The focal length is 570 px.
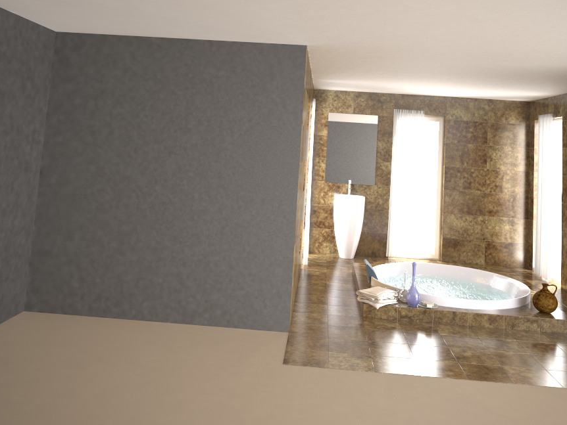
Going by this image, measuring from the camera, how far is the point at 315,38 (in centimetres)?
459

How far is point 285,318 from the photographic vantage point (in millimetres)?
5219

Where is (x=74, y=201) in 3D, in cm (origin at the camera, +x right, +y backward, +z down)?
(-186, -524, -11)

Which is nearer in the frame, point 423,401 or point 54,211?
point 423,401

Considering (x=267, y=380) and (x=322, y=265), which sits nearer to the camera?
(x=267, y=380)

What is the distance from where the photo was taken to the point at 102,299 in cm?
531

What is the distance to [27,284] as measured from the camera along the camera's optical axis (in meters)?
5.35

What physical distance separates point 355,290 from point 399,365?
2239 mm

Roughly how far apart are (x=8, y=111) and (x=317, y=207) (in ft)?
17.1

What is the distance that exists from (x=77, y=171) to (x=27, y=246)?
75 cm

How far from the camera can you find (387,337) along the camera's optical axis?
17.3ft

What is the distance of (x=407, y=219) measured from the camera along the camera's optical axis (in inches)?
347

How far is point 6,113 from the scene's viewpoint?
4.53 m

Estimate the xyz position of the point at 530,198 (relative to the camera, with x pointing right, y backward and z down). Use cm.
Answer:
(370, -862, -21)

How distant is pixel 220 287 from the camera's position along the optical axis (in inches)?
206

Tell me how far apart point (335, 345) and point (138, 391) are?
1685 mm

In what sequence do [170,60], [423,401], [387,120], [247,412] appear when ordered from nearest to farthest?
1. [247,412]
2. [423,401]
3. [170,60]
4. [387,120]

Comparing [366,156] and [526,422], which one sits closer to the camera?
[526,422]

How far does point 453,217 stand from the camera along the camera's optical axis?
8.80 m

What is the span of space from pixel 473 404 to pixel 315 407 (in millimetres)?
1048

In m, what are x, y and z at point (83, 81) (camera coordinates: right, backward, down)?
(-1.83, -5.12, -1.18)

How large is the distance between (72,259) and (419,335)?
10.3 feet

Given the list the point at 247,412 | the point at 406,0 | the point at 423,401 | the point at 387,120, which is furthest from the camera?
the point at 387,120
